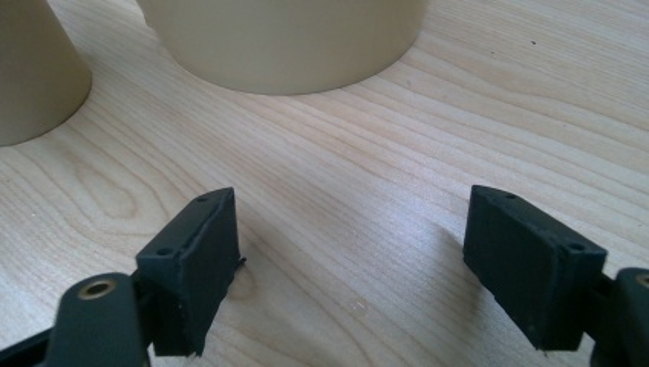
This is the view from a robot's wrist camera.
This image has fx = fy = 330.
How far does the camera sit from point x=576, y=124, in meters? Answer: 0.133 m
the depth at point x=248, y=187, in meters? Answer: 0.118 m
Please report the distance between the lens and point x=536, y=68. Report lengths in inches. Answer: 5.8 in
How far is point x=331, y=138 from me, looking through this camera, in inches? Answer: 5.1 in
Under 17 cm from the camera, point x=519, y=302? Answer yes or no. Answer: Yes
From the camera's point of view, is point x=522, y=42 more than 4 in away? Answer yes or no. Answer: Yes
